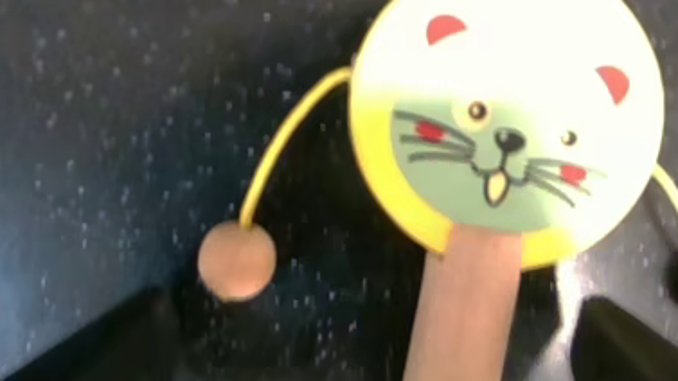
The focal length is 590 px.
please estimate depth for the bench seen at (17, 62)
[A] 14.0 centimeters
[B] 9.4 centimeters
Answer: B
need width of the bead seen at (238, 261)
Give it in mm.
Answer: 12 millimeters
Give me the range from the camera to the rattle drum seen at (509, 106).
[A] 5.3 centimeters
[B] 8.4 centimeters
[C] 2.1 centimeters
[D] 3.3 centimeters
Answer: B
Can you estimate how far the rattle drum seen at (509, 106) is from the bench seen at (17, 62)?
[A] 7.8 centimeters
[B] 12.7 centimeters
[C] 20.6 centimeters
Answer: A
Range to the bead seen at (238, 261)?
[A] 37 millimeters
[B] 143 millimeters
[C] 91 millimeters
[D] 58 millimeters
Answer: C
